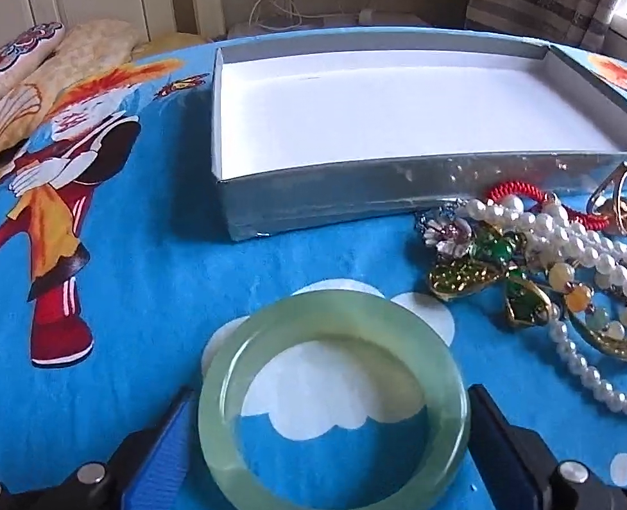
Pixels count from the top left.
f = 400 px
Give an estimate of the distance between the spot at (372, 193) and the spot at (541, 209).
[A] 4.1cm
[B] 8.3cm
Answer:
[B] 8.3cm
Give an estimate of the distance between the spot at (561, 30) and the spot at (34, 105).
[A] 169.1cm
[B] 41.4cm
[C] 105.8cm
[D] 66.2cm
Answer:
[C] 105.8cm
Give an estimate of the distance between the spot at (510, 156) and the spot at (457, 189).
[A] 0.8cm
[B] 2.9cm
[C] 5.3cm
[D] 1.5cm
Answer:
[B] 2.9cm
Determine whether the spot at (34, 105) is located at a distance greater than 100cm from the camera.
[A] Yes
[B] No
Answer:
[B] No
Say the depth of the spot at (541, 209).
[A] 16.3cm
[B] 8.1cm
Answer:
[A] 16.3cm
